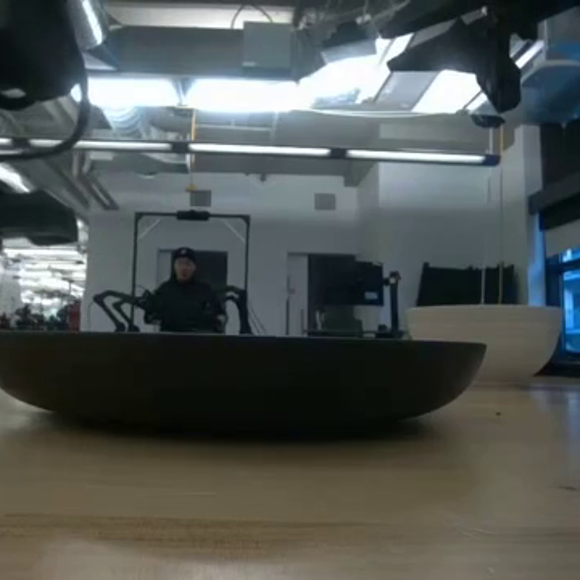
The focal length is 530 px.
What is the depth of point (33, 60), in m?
0.26
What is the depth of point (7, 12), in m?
0.25
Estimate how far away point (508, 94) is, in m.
0.43
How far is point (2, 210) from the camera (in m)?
0.26
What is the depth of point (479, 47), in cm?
40.8
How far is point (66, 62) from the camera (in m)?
0.29
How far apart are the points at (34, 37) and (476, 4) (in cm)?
29.9
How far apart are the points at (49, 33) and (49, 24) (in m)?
0.005
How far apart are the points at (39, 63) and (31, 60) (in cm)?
0.5
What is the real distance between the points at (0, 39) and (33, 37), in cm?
1.6
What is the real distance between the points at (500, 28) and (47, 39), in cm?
33.8
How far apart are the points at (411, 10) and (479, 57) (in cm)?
6.4
